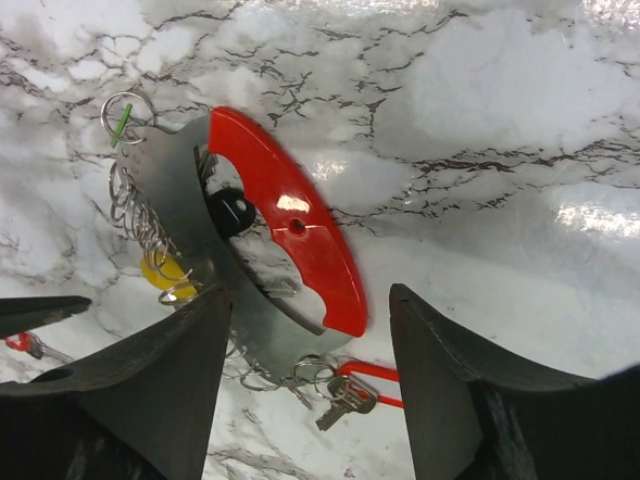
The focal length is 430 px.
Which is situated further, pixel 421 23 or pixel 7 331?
pixel 7 331

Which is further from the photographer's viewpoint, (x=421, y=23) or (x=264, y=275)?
(x=264, y=275)

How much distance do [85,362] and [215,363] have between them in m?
0.047

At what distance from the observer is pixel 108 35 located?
0.187 metres

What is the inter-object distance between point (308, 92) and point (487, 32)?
0.215 feet

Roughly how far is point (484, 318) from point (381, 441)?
0.332 feet

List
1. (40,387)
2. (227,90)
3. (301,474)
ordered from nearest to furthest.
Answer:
(40,387)
(227,90)
(301,474)

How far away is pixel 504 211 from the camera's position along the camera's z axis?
0.153m

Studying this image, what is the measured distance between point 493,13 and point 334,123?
2.54 inches

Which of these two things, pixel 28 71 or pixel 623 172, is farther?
pixel 28 71

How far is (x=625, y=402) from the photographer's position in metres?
0.036

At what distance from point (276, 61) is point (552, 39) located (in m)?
0.094

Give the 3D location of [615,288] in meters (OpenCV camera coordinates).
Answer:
(0.105, 0.017, 0.149)

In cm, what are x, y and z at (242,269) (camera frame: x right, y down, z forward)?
(-3.9, 1.5, 21.6)

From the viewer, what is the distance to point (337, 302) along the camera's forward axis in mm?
195

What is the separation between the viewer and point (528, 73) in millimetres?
132

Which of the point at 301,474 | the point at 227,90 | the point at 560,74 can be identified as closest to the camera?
the point at 560,74

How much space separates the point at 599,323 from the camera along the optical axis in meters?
0.157

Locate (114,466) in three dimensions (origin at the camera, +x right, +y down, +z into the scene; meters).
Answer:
(-0.033, 0.036, 0.068)

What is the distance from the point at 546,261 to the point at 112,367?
0.472 ft

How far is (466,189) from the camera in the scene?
0.508 ft

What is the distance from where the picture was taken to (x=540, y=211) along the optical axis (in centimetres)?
14.8

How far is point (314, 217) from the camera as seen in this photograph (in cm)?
18.0
